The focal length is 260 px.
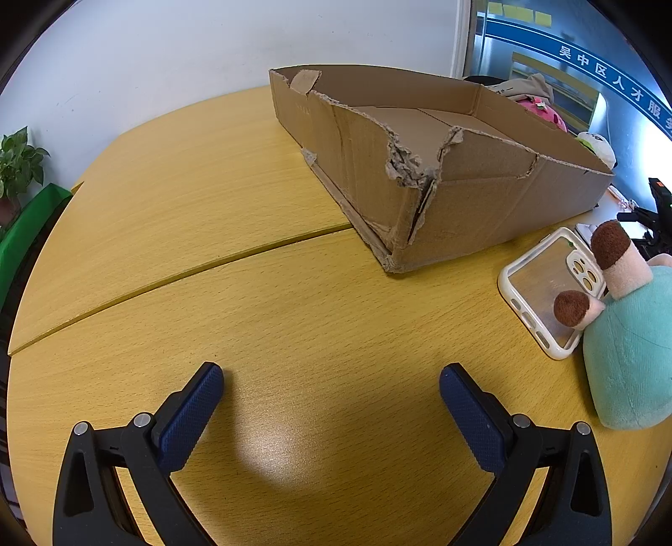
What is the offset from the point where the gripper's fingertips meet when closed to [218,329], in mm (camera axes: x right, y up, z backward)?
(-66, 12, -7)

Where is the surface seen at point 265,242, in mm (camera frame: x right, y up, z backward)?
(-48, 33, -177)

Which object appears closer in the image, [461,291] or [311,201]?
[461,291]

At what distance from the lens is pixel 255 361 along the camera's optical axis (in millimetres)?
127

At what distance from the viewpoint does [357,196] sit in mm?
150

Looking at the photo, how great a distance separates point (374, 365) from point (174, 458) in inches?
3.99

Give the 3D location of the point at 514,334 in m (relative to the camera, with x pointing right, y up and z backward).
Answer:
(0.118, -0.029, -0.135)

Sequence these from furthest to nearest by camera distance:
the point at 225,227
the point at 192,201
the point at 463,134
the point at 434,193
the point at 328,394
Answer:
the point at 192,201
the point at 225,227
the point at 328,394
the point at 434,193
the point at 463,134

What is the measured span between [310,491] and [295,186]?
0.744 ft

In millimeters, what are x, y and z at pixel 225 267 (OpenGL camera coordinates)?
(-72, 15, -164)

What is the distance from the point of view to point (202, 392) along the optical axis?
0.09 meters

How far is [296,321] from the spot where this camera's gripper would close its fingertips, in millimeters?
28

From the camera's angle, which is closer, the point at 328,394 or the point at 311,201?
the point at 328,394

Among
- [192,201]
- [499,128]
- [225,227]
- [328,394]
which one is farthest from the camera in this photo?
[499,128]

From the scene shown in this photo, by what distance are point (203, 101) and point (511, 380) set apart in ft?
3.09

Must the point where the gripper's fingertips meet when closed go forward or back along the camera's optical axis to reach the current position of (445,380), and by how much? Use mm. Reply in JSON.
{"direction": "back", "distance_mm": 27}

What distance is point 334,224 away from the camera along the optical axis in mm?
188

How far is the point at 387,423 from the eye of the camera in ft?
0.36

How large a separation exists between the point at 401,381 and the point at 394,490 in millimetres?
56

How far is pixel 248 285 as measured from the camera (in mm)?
155

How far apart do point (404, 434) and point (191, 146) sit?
431 mm

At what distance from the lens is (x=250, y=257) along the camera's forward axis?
6.66 inches

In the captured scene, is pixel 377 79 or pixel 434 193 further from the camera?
pixel 377 79

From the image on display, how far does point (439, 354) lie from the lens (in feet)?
0.42

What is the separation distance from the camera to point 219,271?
0.16m

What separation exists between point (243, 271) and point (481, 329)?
0.511 ft

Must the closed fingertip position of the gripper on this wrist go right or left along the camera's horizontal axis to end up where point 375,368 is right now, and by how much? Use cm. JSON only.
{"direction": "right", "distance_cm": 2.2}
